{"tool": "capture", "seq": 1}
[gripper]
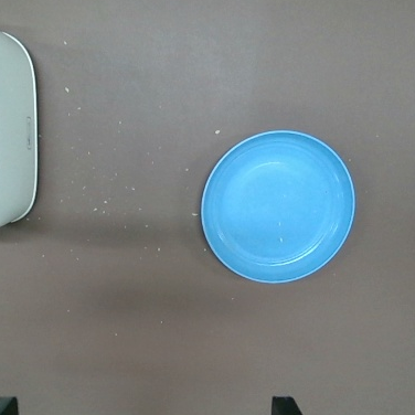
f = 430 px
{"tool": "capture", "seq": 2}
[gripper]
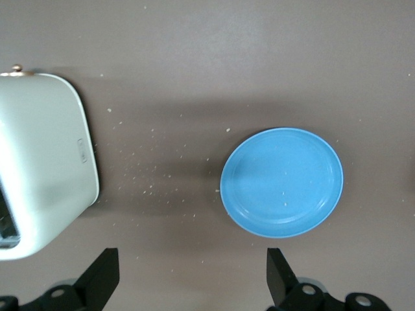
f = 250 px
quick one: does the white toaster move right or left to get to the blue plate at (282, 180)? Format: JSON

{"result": "right"}

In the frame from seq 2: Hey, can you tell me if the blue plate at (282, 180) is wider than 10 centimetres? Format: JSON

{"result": true}

